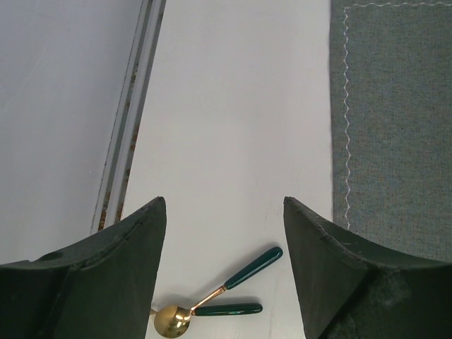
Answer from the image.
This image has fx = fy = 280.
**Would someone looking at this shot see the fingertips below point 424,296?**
No

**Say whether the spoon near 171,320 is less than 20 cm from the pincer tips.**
No

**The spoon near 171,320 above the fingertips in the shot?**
No

